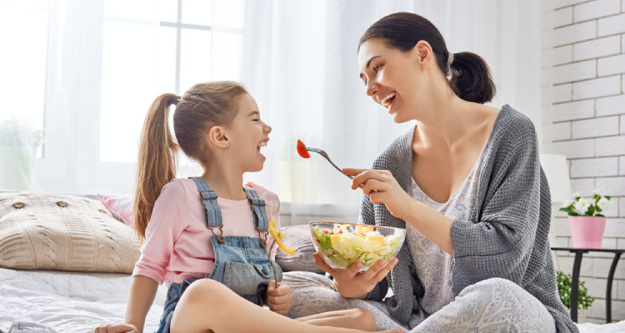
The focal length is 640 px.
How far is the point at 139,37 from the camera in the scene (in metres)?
2.89

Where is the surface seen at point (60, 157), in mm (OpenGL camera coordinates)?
(-1058, 37, -2682)

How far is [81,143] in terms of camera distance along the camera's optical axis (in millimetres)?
2734

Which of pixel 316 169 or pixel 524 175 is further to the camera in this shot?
pixel 316 169

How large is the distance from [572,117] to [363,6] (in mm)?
1412

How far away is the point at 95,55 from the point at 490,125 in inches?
72.5

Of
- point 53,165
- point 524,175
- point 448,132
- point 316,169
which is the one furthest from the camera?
point 316,169

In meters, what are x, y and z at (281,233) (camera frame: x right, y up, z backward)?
(-0.07, -0.16, -1.49)

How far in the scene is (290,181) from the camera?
308 centimetres

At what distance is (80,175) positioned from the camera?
2.72 meters

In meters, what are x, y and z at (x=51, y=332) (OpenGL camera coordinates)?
(-0.55, -0.35, -1.34)

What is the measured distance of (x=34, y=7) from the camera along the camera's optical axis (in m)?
2.70

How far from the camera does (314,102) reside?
3.23m

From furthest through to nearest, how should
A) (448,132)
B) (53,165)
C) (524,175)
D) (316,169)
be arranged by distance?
(316,169) > (53,165) > (448,132) > (524,175)

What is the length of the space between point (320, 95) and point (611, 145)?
162 centimetres

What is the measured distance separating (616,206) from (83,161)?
2723mm

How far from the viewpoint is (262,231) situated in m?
1.66

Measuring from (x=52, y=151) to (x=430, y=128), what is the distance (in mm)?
1675

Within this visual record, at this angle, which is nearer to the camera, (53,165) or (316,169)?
(53,165)

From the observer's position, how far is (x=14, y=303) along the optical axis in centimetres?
173

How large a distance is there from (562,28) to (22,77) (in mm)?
2982

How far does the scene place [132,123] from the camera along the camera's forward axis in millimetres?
2830

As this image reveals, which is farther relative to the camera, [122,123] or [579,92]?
[579,92]
